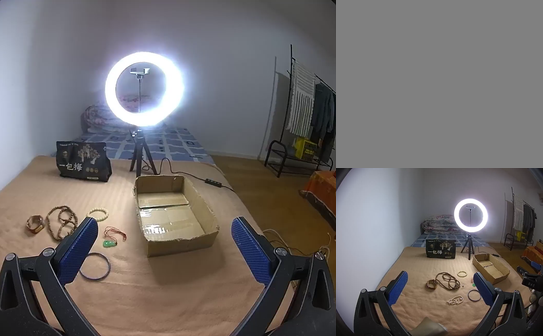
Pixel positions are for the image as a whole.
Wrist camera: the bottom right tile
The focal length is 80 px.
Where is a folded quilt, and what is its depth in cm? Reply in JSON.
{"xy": [439, 223], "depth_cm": 130.4}
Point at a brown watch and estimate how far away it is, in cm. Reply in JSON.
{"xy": [432, 284], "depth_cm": 39.3}
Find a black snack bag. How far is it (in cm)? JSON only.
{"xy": [440, 248], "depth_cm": 61.9}
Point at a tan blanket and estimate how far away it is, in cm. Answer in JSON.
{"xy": [416, 266], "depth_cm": 53.5}
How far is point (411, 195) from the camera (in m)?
0.809
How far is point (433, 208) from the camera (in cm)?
159.9
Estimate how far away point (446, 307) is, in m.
0.271
